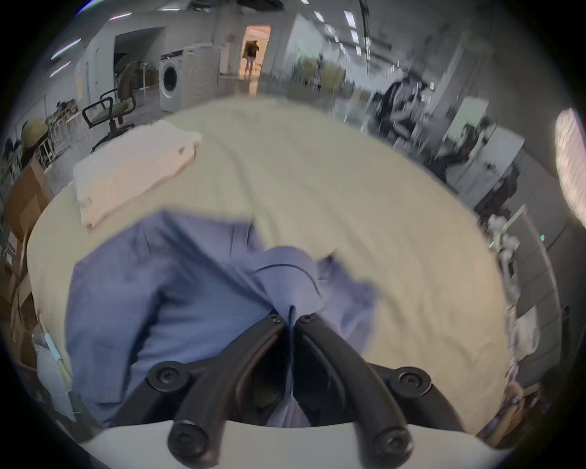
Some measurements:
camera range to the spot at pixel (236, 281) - 145 mm
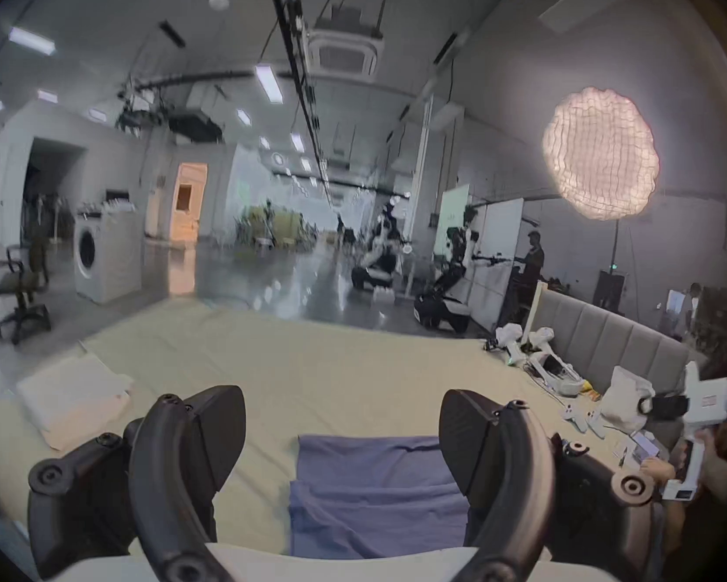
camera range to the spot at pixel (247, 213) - 6655 mm
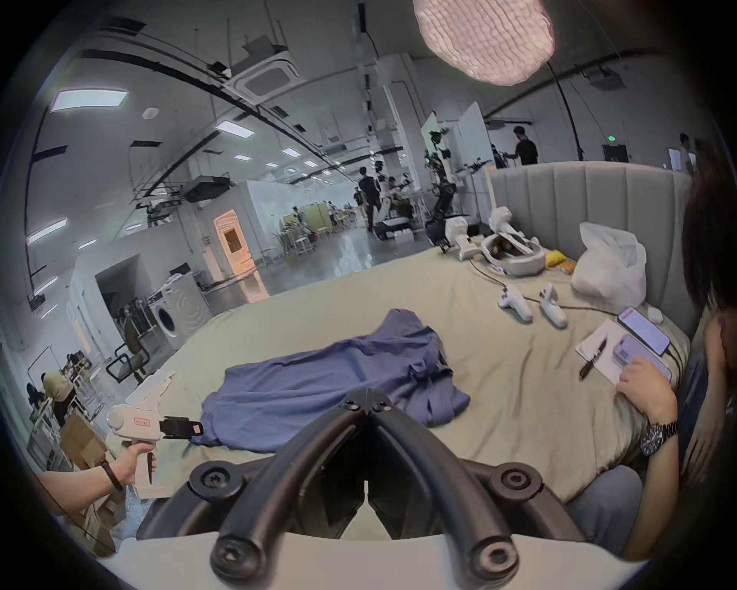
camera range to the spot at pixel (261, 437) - 342 mm
